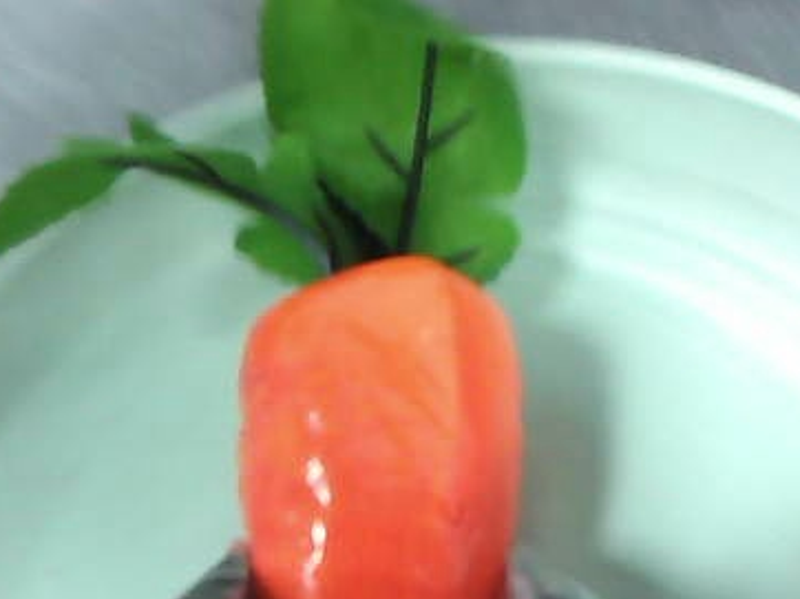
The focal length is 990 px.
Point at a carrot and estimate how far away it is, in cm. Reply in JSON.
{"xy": [379, 381], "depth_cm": 12.1}
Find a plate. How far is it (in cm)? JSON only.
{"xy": [796, 352], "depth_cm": 15.3}
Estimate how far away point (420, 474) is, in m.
0.12
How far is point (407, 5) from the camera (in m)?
0.15
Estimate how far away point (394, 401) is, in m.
0.12
